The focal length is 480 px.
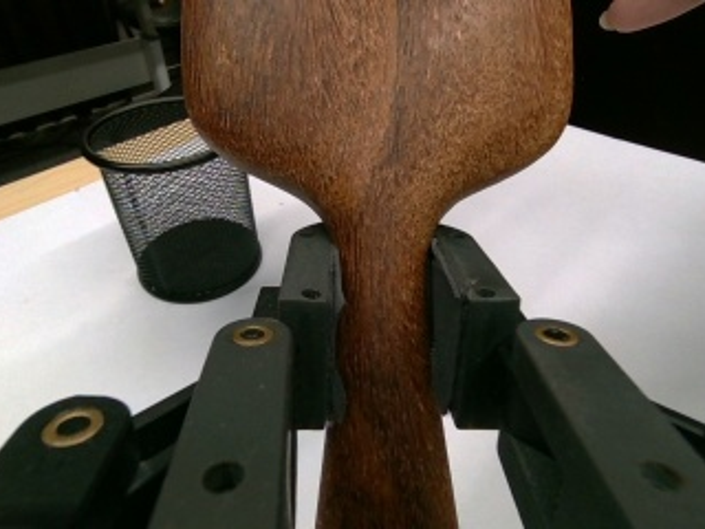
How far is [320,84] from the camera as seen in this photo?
85 mm

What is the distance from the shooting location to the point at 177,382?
25.5 centimetres

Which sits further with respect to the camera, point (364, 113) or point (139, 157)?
point (139, 157)

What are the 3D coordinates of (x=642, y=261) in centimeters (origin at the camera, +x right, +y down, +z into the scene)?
(19.9, -0.2, 32.8)

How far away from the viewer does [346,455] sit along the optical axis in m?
0.08

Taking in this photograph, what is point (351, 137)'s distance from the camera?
86 mm

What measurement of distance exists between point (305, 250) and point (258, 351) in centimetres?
2.7

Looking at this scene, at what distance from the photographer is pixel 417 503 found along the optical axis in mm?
82

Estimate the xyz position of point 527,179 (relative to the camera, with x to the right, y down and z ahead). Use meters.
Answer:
(0.150, -0.073, 0.411)

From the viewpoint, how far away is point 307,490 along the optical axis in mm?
210

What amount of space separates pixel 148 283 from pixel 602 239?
1.033 ft

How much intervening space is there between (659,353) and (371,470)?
0.823 feet

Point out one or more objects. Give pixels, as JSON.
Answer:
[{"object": "black mesh cup", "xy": [172, 199]}]

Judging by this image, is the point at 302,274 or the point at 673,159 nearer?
the point at 302,274

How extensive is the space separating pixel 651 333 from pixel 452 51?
0.26m

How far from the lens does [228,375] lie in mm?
61

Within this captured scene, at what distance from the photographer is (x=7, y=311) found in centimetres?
29.4

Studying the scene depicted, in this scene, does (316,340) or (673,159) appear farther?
(673,159)
